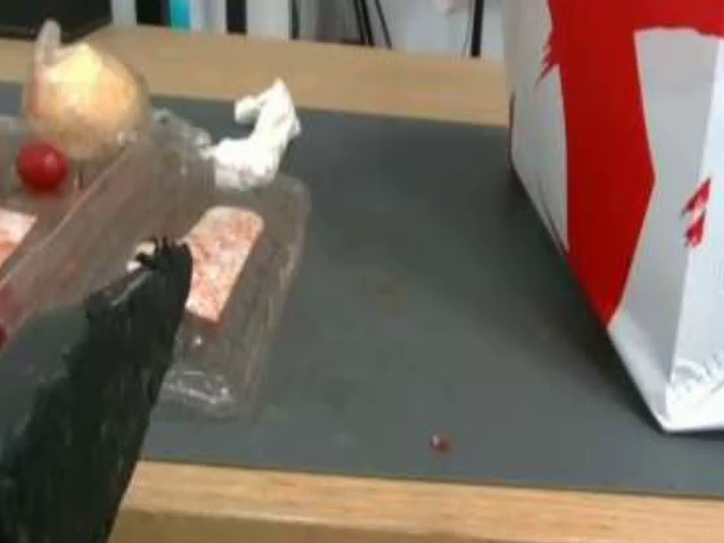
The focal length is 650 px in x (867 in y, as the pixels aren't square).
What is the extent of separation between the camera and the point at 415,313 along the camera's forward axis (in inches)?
14.09

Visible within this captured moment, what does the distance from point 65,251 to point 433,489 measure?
204 millimetres

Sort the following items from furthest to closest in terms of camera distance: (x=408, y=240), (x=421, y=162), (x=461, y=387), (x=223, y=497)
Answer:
(x=421, y=162), (x=408, y=240), (x=461, y=387), (x=223, y=497)

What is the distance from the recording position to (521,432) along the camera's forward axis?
28.9 centimetres

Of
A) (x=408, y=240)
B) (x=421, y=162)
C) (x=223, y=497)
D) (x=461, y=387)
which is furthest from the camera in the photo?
(x=421, y=162)

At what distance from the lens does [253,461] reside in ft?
0.894

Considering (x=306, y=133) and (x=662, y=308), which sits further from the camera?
(x=306, y=133)

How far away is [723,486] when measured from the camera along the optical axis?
26.9cm

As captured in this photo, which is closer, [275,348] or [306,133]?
[275,348]

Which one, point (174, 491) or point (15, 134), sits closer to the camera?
point (174, 491)

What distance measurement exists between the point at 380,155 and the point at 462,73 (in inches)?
10.96

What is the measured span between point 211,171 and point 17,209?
12.1cm

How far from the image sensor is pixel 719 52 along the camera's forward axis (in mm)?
237

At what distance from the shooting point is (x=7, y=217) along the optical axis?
0.379 m

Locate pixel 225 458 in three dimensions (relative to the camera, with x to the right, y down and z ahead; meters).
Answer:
(-0.056, 0.058, 0.273)

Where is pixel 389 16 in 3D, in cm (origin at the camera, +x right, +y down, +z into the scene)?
(13.1, -87.3, 292.7)

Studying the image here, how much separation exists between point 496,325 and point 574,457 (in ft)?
0.280

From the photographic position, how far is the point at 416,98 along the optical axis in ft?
2.209

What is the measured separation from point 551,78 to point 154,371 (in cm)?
26.0

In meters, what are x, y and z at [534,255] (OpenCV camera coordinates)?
(0.114, -0.008, 0.416)

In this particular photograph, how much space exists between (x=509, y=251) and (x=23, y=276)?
0.275 m

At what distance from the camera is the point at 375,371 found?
318 millimetres

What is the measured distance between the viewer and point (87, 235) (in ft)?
1.158
